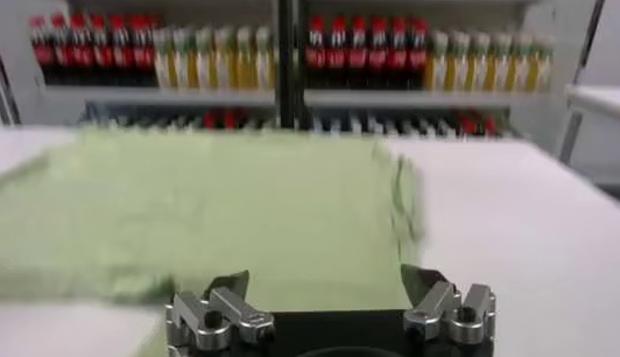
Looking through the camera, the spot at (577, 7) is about 1.2 m away.
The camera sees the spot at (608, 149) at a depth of 2.1 m.
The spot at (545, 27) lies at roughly 1.3 m from the camera.
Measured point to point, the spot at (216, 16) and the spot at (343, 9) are 0.4 m apart.
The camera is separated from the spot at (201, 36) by 1.3 m.
